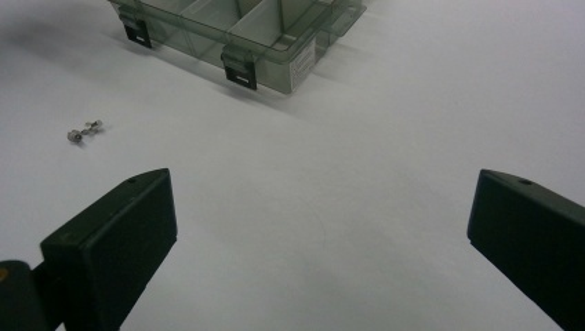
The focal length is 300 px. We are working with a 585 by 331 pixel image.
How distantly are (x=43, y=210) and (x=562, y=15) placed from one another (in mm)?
433

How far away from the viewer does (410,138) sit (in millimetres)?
205

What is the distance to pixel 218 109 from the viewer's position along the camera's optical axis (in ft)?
0.758

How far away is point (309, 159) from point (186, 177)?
8.4 cm

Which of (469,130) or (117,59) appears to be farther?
(117,59)

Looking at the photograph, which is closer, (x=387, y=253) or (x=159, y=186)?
(x=159, y=186)

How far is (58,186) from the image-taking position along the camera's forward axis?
0.206 meters

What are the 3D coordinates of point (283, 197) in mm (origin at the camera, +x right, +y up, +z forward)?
(-5, -21, 189)

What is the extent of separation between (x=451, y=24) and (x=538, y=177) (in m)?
0.155

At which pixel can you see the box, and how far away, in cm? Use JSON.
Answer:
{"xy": [262, 35], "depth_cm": 24.2}

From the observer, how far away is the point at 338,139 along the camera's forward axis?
208mm

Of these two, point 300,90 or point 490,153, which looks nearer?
point 490,153

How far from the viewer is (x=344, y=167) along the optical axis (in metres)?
0.197

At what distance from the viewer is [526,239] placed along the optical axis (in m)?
0.071

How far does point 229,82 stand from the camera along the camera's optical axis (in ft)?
0.807

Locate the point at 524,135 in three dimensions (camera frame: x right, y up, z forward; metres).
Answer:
(0.157, 0.020, 0.200)

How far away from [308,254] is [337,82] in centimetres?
13.7

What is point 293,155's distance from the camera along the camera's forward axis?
0.205 metres
